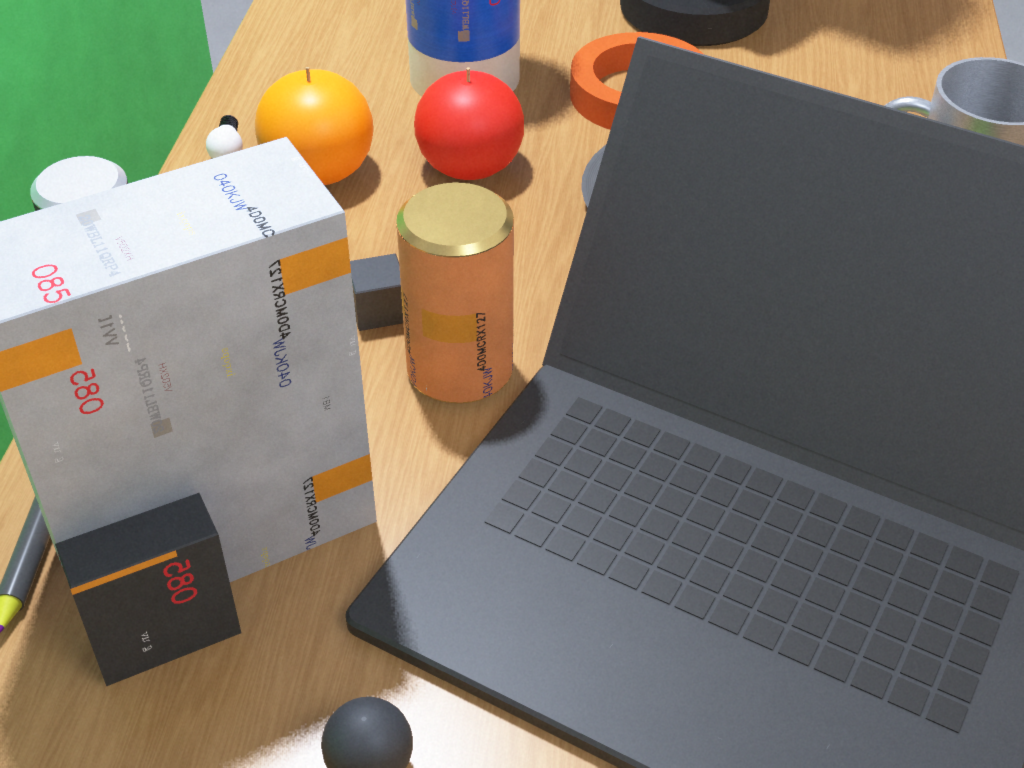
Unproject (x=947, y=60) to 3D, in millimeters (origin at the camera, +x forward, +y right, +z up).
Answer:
(1106, 357, 265)

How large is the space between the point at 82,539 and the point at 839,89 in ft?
2.317

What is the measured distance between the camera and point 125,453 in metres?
0.627

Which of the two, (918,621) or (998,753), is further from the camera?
(918,621)

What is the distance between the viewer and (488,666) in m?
0.672

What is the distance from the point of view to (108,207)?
0.603 m

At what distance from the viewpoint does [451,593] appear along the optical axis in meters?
0.704

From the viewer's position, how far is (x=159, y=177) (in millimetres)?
620

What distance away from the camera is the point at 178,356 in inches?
23.89

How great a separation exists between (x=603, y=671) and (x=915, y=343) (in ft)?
0.814

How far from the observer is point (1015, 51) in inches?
113.22

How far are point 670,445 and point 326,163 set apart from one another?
33.1cm

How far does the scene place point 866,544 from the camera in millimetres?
727

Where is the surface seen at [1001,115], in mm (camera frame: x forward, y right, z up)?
(912, 331, 182)

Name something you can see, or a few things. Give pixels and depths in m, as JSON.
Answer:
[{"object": "block", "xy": [377, 291], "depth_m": 0.848}, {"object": "bulb", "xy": [224, 138], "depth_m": 0.980}]

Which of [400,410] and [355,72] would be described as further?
[355,72]

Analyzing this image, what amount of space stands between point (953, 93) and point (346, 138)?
1.350ft

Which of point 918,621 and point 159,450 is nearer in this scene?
point 159,450
